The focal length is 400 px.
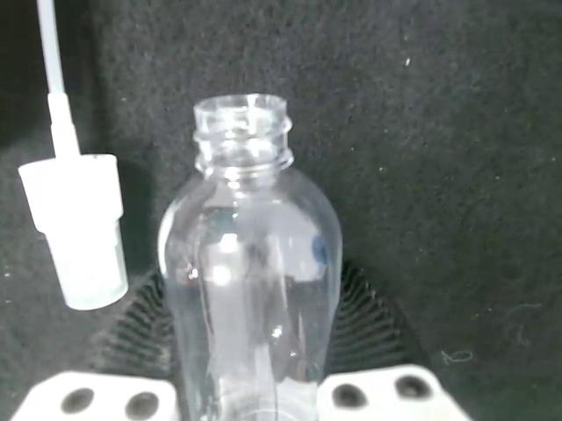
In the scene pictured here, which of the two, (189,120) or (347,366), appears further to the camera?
(189,120)

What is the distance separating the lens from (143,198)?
120 millimetres

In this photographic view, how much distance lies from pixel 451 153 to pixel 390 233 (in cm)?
3.0

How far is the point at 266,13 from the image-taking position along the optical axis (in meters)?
0.108

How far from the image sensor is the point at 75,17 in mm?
106

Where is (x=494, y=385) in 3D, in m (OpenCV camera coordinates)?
(0.079, 0.065, 0.145)

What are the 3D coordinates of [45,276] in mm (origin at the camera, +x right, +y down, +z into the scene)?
(-73, 22, 127)

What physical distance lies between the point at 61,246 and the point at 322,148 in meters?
0.077

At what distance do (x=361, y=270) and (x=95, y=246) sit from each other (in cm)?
8.0

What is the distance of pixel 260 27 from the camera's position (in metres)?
0.108

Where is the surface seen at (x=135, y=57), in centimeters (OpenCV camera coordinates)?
(-3.8, -4.1, 11.0)

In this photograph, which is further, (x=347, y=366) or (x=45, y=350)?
(x=45, y=350)

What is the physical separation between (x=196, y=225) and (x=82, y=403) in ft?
0.149

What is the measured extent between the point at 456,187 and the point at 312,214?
49 mm

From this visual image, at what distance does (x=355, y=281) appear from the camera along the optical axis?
0.366ft

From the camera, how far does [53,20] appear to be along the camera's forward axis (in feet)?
0.334

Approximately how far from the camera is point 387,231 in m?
0.127

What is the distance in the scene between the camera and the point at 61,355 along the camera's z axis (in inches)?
5.33

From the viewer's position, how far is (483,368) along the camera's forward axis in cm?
14.3

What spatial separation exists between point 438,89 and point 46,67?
109 millimetres
